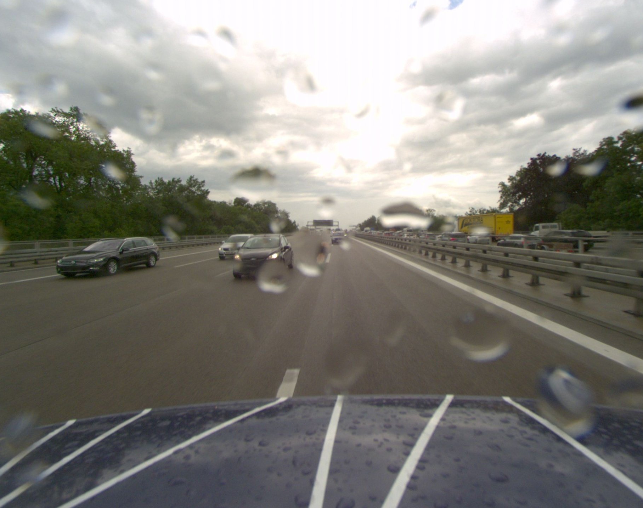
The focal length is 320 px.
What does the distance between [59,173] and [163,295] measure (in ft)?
112

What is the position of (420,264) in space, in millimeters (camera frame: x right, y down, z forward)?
(4417, 422, 14069)

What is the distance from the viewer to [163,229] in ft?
143

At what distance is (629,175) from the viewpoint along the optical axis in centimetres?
4024

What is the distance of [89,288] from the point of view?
1090 cm

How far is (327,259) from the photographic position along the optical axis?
18.1 metres

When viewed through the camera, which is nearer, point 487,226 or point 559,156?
point 487,226

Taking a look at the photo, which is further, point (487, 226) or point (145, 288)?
point (487, 226)

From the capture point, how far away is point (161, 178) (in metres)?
49.0

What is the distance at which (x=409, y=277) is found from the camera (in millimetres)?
10438

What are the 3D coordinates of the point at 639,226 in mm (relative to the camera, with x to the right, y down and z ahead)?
(40697, -3497, 38482)

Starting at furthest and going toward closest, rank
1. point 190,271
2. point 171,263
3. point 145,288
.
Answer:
1. point 171,263
2. point 190,271
3. point 145,288

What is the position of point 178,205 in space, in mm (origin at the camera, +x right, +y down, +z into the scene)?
(-19841, -6828, 46119)

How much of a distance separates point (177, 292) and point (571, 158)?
258 feet

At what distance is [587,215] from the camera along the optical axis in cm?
4492

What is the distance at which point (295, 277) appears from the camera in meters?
11.6

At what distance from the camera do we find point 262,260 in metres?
10.7

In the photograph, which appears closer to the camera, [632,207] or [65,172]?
[65,172]

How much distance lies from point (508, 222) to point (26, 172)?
178 feet

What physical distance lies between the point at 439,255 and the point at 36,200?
31.5 meters

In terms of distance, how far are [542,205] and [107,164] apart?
69.4 m

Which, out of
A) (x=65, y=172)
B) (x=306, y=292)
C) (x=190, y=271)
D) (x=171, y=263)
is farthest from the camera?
(x=65, y=172)

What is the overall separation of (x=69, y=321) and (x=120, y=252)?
315 inches
